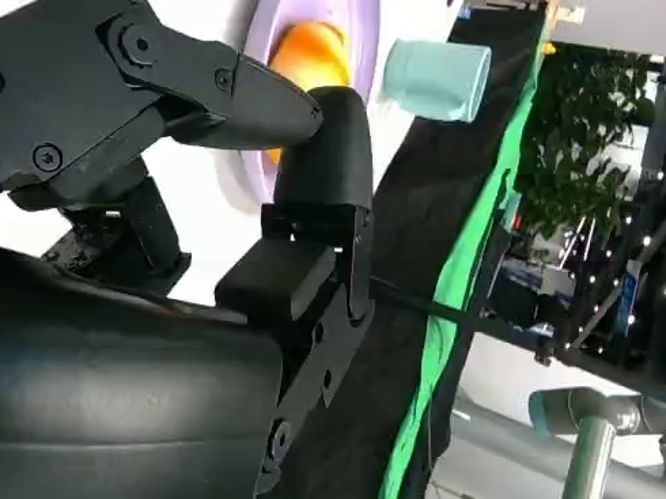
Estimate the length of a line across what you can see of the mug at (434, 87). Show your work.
True size ≈ 8.2 cm
Edge pixels: (432, 120), (439, 43)
Apparent size = √((439 - 432)² + (120 - 43)²) = 77 px
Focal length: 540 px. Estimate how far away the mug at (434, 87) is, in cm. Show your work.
Distance = focal length · true size / apparent size = 540 · 8.2 / 77 = 57.5 cm
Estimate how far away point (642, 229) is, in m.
4.703
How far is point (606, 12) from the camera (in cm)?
215.8
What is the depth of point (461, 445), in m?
1.693
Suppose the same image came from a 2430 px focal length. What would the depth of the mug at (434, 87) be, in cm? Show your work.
Distance = focal length · true size / apparent size = 2430 · 8.2 / 77 = 258.8 cm
